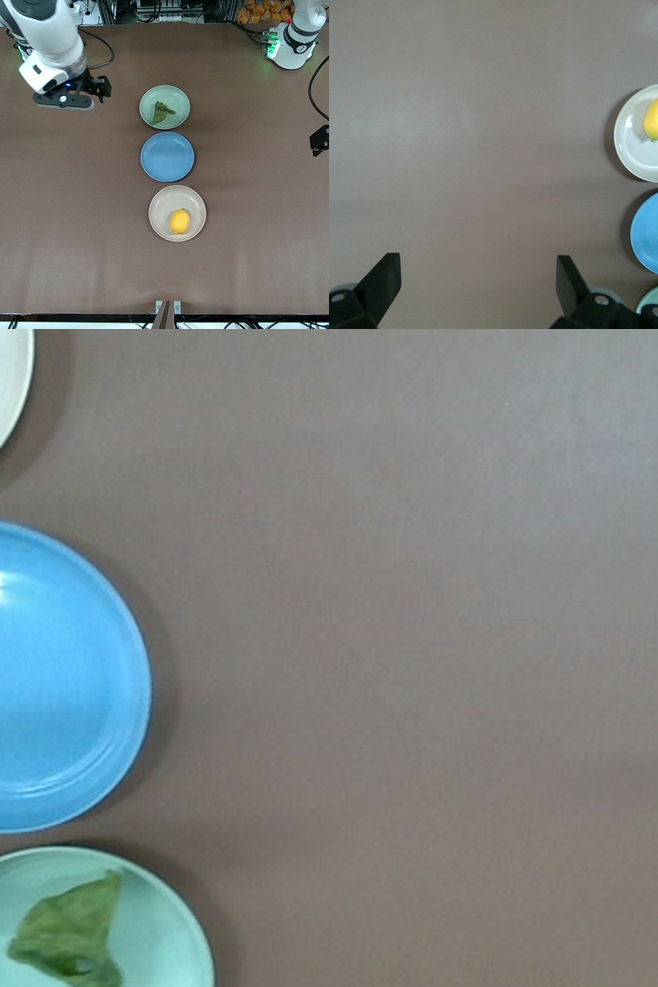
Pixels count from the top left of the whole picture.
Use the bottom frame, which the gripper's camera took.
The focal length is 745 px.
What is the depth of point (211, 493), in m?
0.47
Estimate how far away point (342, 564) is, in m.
0.49
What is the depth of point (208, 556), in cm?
47.9
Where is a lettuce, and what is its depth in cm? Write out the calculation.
Position in the image: (69, 936)
Endpoints: (12, 937), (110, 939)
Size in pixels = √((110 - 12)² + (939 - 937)²) = 98 px
Real size ≈ 5.8 cm
Depth = focal length · real size / size in pixels = 745 · 5.8 / 98 = 44.1 cm
